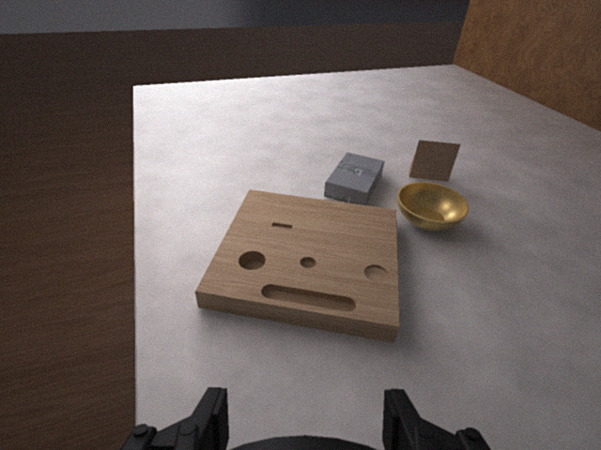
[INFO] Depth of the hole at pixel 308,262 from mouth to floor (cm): 0.7 cm
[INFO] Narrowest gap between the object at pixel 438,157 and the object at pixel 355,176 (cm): 4.6 cm
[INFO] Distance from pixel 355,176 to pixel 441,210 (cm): 13.8 cm
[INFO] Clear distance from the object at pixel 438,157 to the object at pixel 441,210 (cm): 6.8 cm
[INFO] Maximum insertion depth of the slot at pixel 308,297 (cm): 0.9 cm
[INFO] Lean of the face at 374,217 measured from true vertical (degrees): 90 degrees
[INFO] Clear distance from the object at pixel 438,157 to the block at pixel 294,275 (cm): 14.1 cm
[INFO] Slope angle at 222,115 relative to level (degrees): 0 degrees
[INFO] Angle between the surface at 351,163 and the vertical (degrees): 90 degrees
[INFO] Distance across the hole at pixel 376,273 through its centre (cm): 2.7 cm
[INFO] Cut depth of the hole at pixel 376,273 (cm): 0.4 cm
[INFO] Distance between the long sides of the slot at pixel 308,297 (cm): 2.0 cm
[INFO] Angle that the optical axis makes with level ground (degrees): 39 degrees
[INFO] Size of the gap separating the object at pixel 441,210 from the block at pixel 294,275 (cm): 0.6 cm
